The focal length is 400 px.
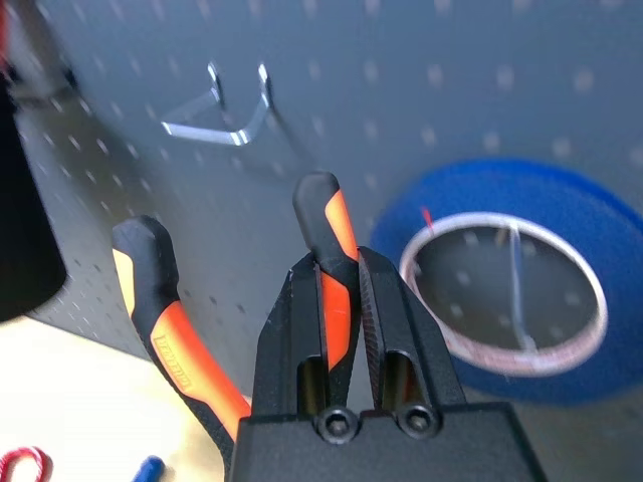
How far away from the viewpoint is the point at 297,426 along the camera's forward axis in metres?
0.065

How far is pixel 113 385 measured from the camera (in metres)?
0.390

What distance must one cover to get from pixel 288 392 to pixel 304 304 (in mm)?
25

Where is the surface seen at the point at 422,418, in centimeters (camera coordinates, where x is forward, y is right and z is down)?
(6.7, 1.8, 3.0)

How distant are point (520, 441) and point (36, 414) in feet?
1.451

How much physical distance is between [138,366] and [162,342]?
33.8 centimetres

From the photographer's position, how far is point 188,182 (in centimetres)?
21.8

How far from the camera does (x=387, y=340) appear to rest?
89mm

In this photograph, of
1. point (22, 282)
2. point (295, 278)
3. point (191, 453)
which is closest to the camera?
point (295, 278)

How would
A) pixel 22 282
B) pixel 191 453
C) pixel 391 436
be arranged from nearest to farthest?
pixel 391 436
pixel 22 282
pixel 191 453

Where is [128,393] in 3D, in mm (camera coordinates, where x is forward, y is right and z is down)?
(385, -185, 150)

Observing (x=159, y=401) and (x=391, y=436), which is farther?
(x=159, y=401)

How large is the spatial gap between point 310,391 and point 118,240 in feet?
0.236

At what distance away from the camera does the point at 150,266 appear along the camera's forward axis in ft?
0.376

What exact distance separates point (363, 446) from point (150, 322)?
7.8 cm

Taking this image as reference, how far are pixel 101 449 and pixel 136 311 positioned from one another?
1.023 ft

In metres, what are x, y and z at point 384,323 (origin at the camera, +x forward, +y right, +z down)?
(0.094, 0.016, 0.020)

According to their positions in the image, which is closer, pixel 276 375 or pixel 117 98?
pixel 276 375

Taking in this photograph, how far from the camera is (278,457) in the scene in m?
0.061

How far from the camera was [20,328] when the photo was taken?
1.425ft

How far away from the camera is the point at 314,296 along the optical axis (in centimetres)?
10.3

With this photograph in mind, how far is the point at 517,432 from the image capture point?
6.3cm

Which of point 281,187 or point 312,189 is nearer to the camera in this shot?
point 312,189
